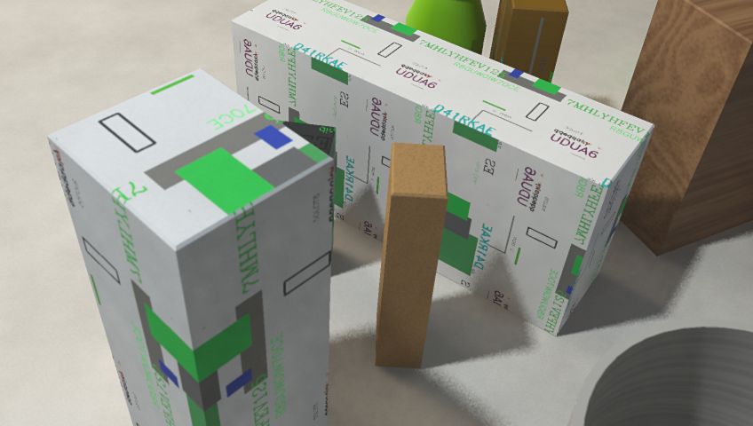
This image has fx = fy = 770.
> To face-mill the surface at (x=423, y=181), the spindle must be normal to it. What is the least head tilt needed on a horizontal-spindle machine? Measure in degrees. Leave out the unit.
90
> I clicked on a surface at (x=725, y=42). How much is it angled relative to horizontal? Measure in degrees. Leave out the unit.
90
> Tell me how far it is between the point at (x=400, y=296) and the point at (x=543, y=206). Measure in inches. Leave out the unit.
2.8
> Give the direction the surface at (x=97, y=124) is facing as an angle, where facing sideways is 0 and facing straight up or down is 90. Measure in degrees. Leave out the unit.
90
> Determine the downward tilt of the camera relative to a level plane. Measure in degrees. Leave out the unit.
43
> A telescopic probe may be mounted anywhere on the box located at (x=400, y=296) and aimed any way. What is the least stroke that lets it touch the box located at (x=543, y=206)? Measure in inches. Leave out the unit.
1.1
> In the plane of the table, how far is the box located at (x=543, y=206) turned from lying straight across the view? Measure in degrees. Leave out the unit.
35
